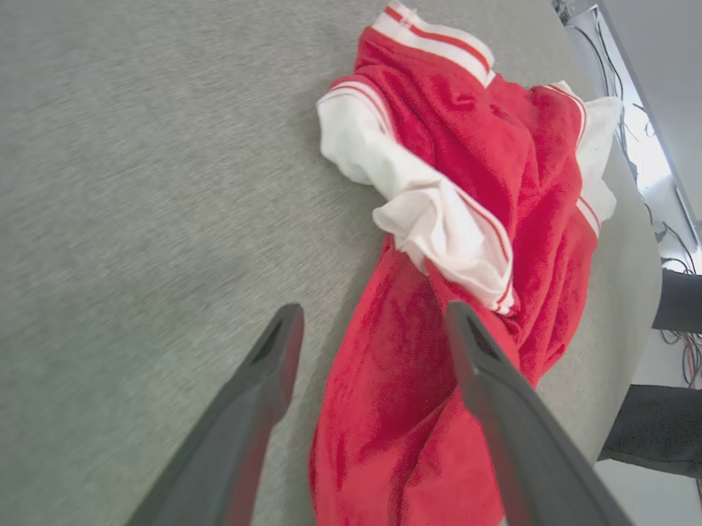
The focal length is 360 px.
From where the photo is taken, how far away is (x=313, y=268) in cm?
18.3

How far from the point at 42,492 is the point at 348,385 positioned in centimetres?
11.5

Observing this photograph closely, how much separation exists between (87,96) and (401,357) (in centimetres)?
18.5

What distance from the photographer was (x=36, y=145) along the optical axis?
0.141 m

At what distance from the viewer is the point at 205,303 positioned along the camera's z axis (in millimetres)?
158

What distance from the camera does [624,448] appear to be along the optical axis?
57.2cm

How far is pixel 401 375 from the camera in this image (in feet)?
0.610

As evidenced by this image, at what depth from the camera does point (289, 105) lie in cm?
19.3

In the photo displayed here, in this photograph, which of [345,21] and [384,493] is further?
[345,21]

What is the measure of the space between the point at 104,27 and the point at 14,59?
0.126 feet

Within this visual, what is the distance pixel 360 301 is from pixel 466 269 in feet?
0.181

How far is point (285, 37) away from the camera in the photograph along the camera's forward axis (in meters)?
0.202

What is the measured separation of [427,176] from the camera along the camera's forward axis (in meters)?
0.162

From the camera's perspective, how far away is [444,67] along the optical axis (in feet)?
0.603

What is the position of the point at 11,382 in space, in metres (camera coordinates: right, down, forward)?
(-0.115, 0.041, 0.127)

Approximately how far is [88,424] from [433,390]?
0.489 ft

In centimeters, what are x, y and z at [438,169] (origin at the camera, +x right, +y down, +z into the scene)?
(4.7, -5.0, 19.0)

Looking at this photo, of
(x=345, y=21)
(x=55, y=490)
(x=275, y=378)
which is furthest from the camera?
(x=345, y=21)

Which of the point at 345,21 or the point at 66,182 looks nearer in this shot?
the point at 66,182

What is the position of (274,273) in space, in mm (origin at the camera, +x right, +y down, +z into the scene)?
(-36, 5, 173)

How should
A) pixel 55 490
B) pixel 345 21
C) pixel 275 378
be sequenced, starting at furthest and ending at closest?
pixel 345 21
pixel 55 490
pixel 275 378

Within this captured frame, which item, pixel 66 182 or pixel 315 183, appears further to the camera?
pixel 315 183

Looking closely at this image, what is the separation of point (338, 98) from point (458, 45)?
0.079 metres
